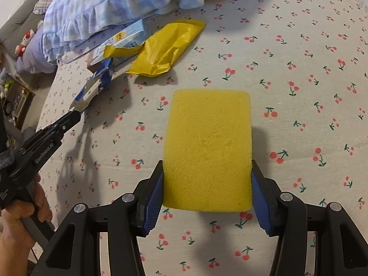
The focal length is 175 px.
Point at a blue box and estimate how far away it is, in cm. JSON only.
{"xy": [133, 33], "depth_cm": 23.5}
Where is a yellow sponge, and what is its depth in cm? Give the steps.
Pixel: (207, 147)
Edges: (163, 150), (251, 150)
Apparent span = 251 - 163 = 88 px
Physical span ≈ 5.8 cm
Distance = focal length × physical span / apparent span = 175 × 5.8 / 88 = 11.5 cm
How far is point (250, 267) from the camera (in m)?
0.115
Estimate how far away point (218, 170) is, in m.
0.105
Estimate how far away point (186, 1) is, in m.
0.234
